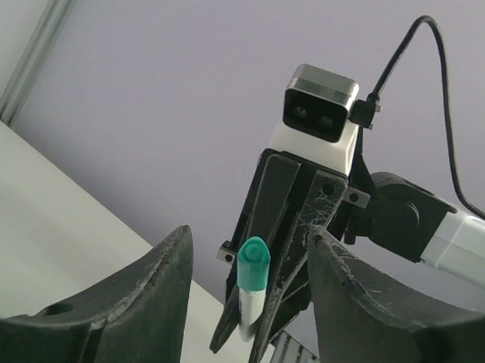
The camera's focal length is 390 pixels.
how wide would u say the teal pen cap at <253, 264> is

0.5 inches.

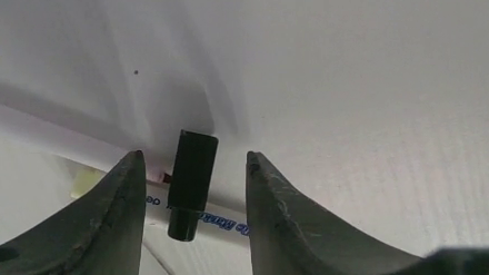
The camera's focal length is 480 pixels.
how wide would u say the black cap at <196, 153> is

0.5 inches.

